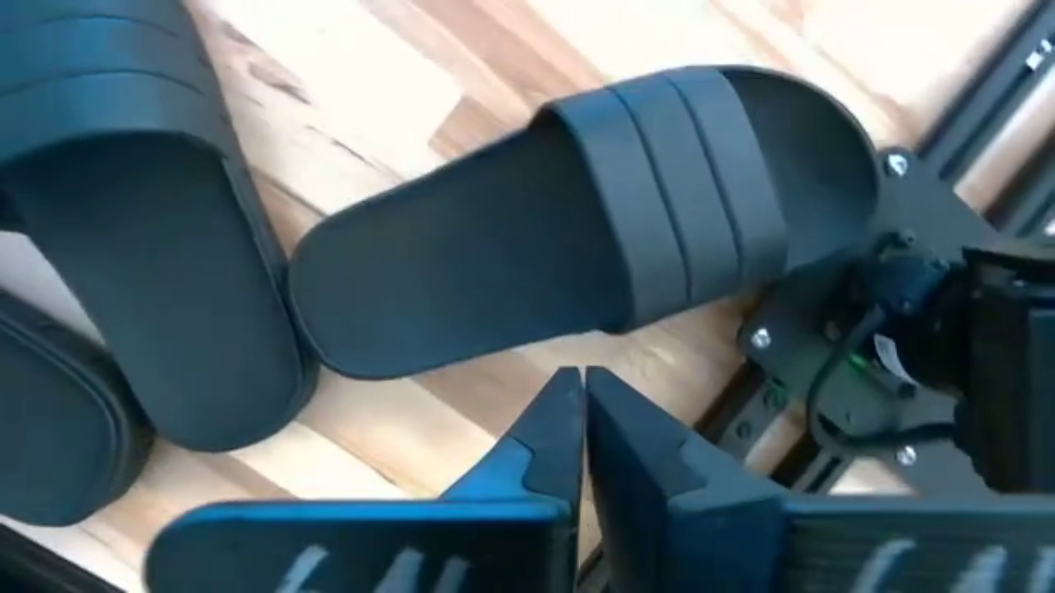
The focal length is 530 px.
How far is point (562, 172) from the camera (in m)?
0.236
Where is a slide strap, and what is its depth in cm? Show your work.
Location: (661, 130)
Edge pixels: (627, 81), (704, 302)
Apparent span = √((704 − 627)² + (302 − 81)²) = 234 px
Actual span ≈ 9.0 cm
Distance = focal length × actual span / apparent span = 530 × 9.0 / 234 = 20.4 cm
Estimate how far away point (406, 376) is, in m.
0.250
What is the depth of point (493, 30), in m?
0.255
